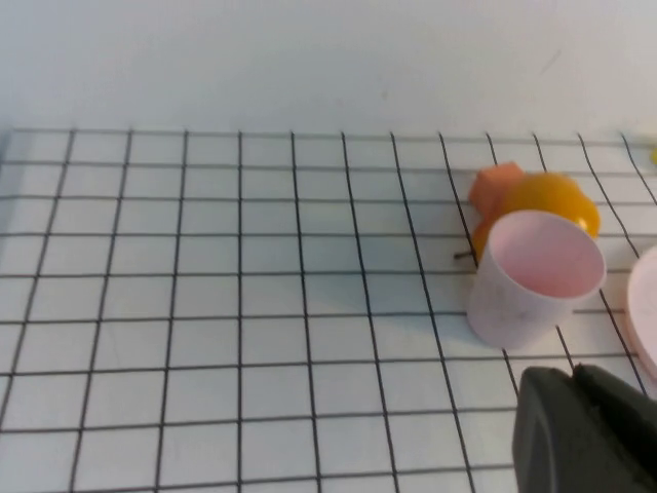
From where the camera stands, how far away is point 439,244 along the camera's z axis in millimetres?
544

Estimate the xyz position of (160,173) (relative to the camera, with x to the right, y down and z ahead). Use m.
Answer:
(-0.152, -0.071, 0.560)

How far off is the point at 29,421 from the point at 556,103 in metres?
0.536

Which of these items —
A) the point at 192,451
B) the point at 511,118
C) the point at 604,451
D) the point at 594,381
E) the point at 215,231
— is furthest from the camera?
the point at 511,118

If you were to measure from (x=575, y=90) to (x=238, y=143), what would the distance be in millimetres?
331

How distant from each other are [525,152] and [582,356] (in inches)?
9.26

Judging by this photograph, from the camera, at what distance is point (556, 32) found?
0.557 metres

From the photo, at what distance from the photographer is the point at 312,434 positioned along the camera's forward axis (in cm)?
41.9

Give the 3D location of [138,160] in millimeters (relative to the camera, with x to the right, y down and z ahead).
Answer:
(-174, -83, 566)

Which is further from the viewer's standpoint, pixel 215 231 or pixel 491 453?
pixel 215 231

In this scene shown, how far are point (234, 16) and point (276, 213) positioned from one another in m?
0.163

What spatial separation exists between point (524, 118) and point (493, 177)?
0.120 m

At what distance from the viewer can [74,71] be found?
53.2 cm

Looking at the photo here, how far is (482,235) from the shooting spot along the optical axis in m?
0.526

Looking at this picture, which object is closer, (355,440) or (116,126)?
(355,440)

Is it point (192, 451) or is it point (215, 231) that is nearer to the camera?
point (192, 451)

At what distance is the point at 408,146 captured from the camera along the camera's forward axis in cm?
62.4

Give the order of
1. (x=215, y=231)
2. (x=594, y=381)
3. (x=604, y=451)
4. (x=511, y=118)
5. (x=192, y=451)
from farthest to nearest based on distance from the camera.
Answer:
(x=511, y=118) → (x=215, y=231) → (x=192, y=451) → (x=594, y=381) → (x=604, y=451)

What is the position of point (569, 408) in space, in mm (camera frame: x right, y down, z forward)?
(35, 23, 92)

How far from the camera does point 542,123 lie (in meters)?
0.643

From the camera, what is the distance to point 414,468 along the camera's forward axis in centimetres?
41.3

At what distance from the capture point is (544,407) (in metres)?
0.096

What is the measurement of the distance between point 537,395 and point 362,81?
0.506m
